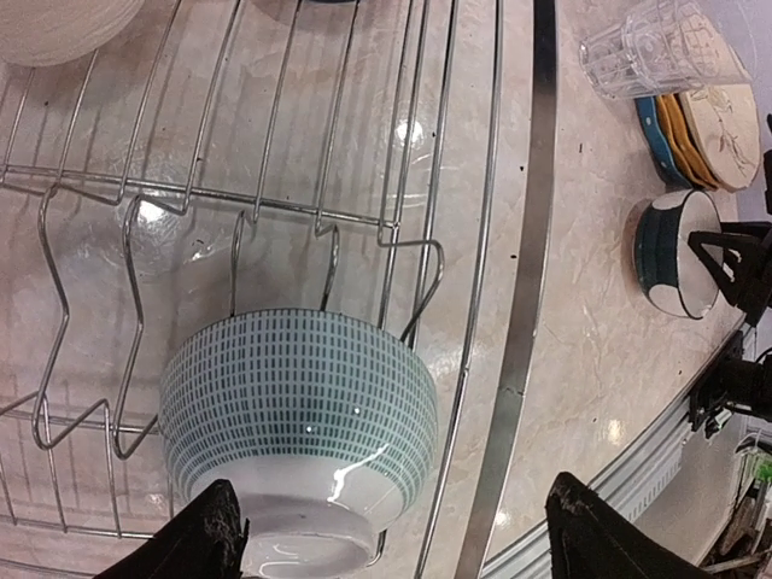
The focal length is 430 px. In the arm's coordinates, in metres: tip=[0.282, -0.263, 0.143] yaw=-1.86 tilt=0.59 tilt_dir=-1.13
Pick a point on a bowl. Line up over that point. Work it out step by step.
Bowl: pixel (299, 422)
Going straight down, the gripper lands at: (354, 462)
Gap right in the picture ≈ -0.014 m
Gap up in the picture ≈ 0.013 m
Picture right, in the arm's axes = (cos(yaw), sin(yaw)) = (cos(-1.86), sin(-1.86)) = (-0.285, -0.958)
Picture up, in the arm's axes = (-sin(yaw), cos(yaw)) = (0.958, -0.285)
Move = gap right · picture right + gap up · picture up = -0.014 · (-0.285, -0.958) + 0.013 · (0.958, -0.285) = (0.016, 0.010) m
Target = tip + move = (0.282, -0.263) + (0.016, 0.010) = (0.298, -0.253) m
Length of the move = √(0.016² + 0.010²) = 0.019 m
Lined up before the move (within 0.02 m)? 0.019 < 0.02, so yes
